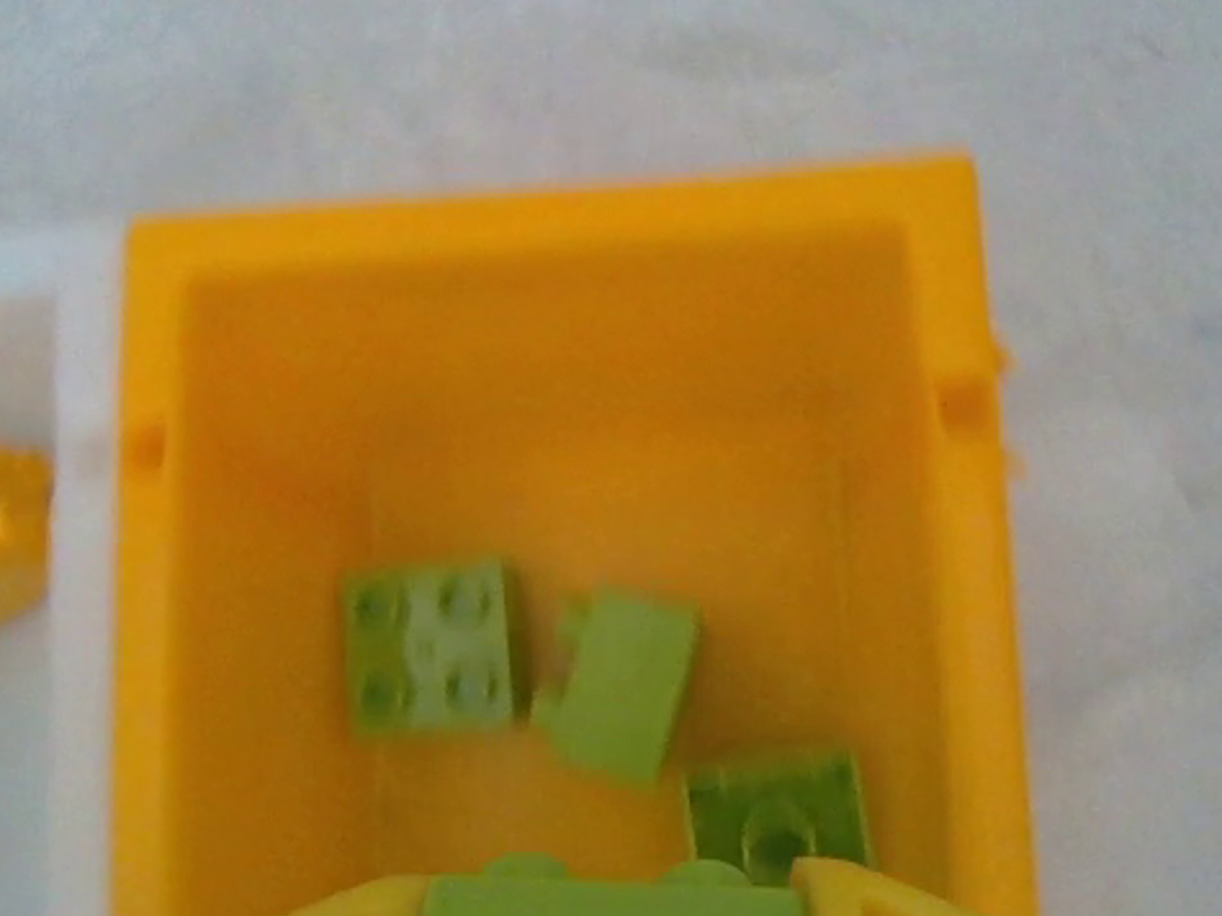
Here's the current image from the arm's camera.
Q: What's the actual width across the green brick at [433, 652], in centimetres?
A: about 3.3cm
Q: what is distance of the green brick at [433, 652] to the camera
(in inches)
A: about 7.5in
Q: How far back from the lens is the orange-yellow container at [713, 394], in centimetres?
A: about 19.2cm
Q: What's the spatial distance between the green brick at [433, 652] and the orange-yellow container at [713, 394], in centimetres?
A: about 7.2cm
